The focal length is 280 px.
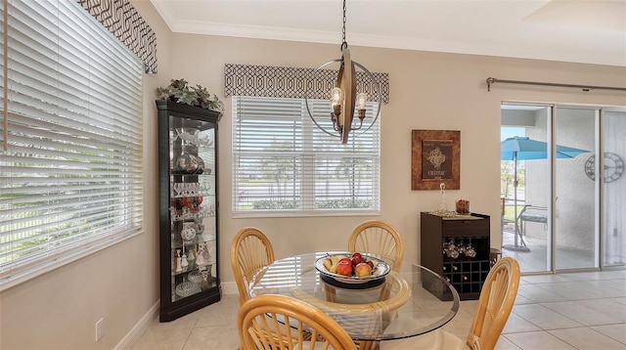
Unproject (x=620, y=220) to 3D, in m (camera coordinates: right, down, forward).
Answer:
(4.34, 0.64, 3.99)

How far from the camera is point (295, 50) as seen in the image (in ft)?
10.5

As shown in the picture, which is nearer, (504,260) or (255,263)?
(504,260)

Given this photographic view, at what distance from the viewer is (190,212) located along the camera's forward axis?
2.72 m

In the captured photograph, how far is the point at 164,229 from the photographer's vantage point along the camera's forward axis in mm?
2525

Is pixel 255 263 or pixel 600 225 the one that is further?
pixel 600 225

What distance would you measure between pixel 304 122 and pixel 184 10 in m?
1.60

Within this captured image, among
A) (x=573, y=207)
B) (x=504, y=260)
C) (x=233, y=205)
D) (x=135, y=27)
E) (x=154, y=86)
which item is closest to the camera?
(x=504, y=260)

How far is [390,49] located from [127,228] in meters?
3.23

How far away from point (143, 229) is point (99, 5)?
63.3 inches

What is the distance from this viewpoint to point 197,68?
3029 millimetres

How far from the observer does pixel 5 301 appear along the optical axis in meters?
1.15

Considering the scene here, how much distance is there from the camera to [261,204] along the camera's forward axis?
3197 mm

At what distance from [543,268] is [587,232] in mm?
827

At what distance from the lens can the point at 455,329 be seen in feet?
7.93

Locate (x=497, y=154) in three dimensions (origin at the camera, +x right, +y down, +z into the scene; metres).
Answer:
(2.33, -0.25, 3.58)

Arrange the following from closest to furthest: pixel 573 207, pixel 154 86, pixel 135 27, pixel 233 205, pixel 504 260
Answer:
1. pixel 504 260
2. pixel 135 27
3. pixel 154 86
4. pixel 233 205
5. pixel 573 207

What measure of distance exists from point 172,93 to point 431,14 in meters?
2.60

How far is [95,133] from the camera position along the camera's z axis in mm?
1773

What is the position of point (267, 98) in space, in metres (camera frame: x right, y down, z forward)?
(-0.51, -0.86, 3.17)

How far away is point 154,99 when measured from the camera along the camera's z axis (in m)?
2.55

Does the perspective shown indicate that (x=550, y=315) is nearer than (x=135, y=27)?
No

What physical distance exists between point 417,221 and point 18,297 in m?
3.36
